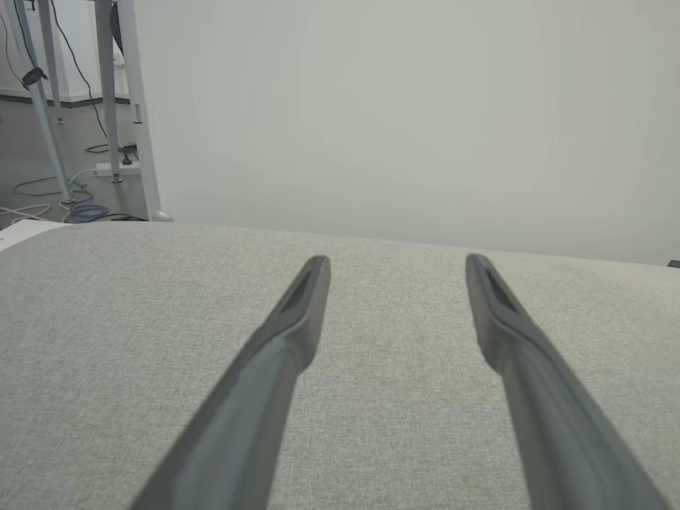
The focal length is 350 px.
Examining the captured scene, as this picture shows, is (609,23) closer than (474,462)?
No

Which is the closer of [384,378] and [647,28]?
[384,378]

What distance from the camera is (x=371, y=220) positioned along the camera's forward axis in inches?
29.01

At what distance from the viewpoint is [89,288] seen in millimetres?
351

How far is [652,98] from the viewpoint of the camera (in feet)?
1.784

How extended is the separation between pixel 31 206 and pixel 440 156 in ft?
4.761

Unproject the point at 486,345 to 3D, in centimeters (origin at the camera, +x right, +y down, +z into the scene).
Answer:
(3.6, 2.2, 8.2)

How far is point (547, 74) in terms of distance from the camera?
551 mm

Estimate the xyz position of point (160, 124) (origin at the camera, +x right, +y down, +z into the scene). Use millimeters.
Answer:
(-337, -248, 682)

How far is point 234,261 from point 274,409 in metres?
0.348

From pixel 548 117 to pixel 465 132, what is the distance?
0.514ft

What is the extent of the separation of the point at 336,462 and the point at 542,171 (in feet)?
2.150

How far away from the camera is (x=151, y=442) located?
0.741ft

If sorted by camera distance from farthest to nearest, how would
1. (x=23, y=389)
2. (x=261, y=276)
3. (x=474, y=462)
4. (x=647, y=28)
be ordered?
(x=647, y=28) → (x=261, y=276) → (x=23, y=389) → (x=474, y=462)

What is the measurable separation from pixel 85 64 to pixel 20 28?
69.58 inches

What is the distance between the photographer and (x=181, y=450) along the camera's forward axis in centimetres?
5.9

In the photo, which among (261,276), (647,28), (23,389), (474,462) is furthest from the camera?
(647,28)

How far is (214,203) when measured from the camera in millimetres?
757

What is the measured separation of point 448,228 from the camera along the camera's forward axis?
72.6cm

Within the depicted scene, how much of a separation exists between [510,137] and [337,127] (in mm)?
328

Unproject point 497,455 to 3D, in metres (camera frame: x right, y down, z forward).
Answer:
(0.105, 0.135, 0.221)

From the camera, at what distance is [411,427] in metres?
0.237
